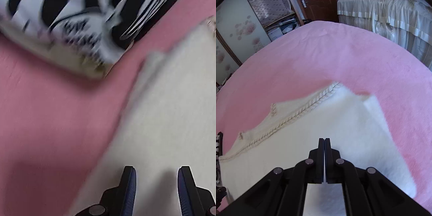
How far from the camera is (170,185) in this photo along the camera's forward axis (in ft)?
0.37

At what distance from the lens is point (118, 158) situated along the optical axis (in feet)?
0.40

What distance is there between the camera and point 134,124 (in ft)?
0.42

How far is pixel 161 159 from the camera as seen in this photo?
0.12m

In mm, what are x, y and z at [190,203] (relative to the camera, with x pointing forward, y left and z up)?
(74, -34, -41)

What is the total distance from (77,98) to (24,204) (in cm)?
8.4

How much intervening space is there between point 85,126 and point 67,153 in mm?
22

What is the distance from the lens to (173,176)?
11.5 centimetres

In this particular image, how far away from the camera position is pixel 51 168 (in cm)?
12.8

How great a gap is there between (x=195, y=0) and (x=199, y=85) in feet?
0.35

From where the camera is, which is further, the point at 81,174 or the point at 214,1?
the point at 214,1

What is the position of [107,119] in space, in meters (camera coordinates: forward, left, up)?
(0.137, 0.001, -0.008)

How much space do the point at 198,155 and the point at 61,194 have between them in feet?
0.31

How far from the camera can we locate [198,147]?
119mm

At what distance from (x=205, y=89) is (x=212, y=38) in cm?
5.2

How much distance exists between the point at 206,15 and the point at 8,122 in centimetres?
19.7

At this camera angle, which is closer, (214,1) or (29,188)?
(29,188)

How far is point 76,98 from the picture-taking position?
0.462 ft

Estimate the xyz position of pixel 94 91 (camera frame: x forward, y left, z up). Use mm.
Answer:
(143, 10, 12)

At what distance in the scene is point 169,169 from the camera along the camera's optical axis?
11.7 cm
